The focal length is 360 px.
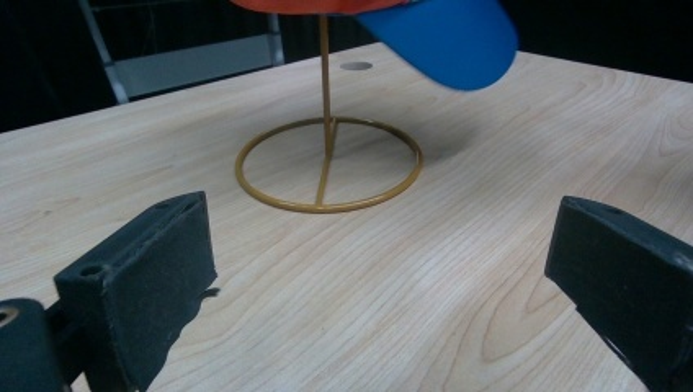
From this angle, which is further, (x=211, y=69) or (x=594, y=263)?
(x=211, y=69)

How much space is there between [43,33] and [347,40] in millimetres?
1794

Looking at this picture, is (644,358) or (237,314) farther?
(237,314)

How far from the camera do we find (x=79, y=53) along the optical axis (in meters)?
1.356

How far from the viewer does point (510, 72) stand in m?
0.502

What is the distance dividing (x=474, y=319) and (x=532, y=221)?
0.314ft

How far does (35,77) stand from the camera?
123.5 cm

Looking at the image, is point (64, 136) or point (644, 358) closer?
point (644, 358)

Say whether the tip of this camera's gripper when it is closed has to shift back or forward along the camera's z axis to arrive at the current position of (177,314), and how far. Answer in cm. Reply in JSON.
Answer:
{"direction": "back", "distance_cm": 4.0}

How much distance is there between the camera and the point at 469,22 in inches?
10.43

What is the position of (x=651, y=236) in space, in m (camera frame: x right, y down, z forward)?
(0.059, 0.008, 0.068)

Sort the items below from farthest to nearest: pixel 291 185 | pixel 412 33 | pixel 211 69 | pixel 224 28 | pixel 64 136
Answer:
pixel 224 28 > pixel 211 69 > pixel 64 136 > pixel 291 185 > pixel 412 33

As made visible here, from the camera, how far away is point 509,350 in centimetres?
16.4

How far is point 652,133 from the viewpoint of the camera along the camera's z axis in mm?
338

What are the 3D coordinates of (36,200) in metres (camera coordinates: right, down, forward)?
(-0.242, 0.003, 0.275)

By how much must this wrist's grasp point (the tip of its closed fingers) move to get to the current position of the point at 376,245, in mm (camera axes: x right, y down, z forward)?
(9, 23, 109)

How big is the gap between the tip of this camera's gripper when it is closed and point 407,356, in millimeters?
85

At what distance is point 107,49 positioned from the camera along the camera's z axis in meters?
1.388

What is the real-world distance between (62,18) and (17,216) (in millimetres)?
1452

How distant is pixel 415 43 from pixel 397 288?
0.549 feet

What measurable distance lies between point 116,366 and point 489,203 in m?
0.243

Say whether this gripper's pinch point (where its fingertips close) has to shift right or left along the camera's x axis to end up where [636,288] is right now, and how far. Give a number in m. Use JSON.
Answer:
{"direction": "right", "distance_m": 0.046}

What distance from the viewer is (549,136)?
1.108 ft

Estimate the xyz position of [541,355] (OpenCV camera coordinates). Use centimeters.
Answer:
(8.9, 7.3, 16.1)

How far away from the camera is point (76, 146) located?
0.348 m

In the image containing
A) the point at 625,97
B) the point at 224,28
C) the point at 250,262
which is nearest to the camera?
the point at 250,262

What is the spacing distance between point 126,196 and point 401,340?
234mm
